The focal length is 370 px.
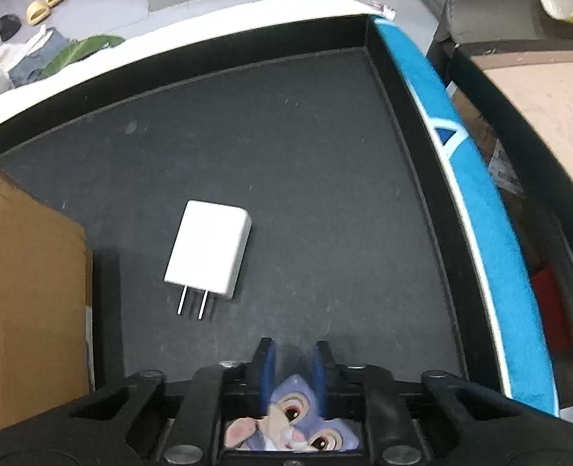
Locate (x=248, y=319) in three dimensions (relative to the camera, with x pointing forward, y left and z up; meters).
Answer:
(0.199, 0.021, -0.047)

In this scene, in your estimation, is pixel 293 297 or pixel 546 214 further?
pixel 546 214

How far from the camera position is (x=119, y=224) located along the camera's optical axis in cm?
23.0

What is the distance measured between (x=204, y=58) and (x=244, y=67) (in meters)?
0.032

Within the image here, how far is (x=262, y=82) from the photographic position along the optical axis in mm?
259

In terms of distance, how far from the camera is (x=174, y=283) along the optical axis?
194mm

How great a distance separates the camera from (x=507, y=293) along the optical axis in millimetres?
184

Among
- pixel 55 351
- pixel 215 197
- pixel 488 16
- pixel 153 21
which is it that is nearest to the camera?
pixel 55 351

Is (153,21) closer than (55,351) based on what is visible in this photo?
No

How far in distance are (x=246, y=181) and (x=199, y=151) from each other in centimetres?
4.2

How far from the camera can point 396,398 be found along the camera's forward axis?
75 mm

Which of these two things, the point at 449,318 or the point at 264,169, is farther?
the point at 264,169

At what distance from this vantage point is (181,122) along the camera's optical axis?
25.4 cm

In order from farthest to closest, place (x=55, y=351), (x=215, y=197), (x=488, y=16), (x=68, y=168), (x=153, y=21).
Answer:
(x=153, y=21) > (x=488, y=16) > (x=68, y=168) > (x=215, y=197) > (x=55, y=351)

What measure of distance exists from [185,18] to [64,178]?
1.064m

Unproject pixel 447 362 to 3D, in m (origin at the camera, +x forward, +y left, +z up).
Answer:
(0.181, -0.088, -0.070)

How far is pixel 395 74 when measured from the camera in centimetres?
22.2

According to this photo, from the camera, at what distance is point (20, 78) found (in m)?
1.017

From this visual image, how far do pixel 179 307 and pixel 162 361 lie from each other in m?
0.033

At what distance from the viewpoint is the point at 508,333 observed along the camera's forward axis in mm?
175

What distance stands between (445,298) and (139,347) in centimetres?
17.9

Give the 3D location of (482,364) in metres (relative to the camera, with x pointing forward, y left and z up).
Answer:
(0.162, -0.101, -0.066)
